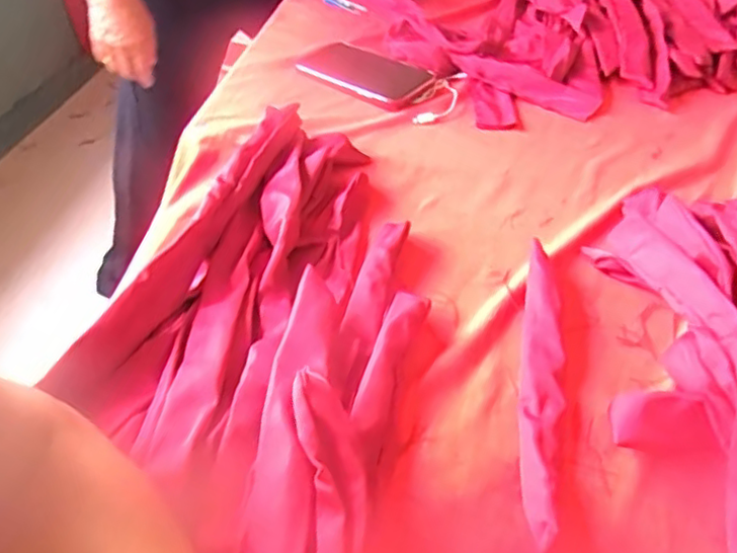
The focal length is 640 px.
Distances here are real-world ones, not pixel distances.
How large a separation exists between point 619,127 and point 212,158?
0.414 metres

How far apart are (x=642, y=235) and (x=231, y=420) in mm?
327

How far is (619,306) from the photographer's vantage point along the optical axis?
18.04 inches

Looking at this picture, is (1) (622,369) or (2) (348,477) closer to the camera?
(2) (348,477)

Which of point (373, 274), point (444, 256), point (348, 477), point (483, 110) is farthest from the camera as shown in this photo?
point (483, 110)

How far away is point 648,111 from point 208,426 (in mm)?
577

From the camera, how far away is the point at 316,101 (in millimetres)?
687

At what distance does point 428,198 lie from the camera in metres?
0.565

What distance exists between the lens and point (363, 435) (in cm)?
36.1

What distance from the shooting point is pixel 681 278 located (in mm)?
423

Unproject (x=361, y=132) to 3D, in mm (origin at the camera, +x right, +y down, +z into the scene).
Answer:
(-6, -141, 627)

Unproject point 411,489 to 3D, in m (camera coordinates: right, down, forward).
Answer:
(0.024, 0.117, 0.350)

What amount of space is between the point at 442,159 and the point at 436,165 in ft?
0.043

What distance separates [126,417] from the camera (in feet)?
1.272

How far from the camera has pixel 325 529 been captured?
309 millimetres

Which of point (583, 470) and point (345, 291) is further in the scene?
point (345, 291)

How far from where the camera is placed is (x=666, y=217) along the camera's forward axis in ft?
1.549

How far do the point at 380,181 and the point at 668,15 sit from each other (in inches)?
20.71

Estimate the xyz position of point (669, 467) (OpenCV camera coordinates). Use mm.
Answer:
(170, 107, 351)

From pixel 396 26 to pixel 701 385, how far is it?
0.632 m

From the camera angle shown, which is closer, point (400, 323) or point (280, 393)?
point (280, 393)

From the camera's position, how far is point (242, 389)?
383mm

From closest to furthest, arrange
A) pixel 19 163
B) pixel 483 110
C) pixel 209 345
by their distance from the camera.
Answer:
pixel 209 345, pixel 483 110, pixel 19 163
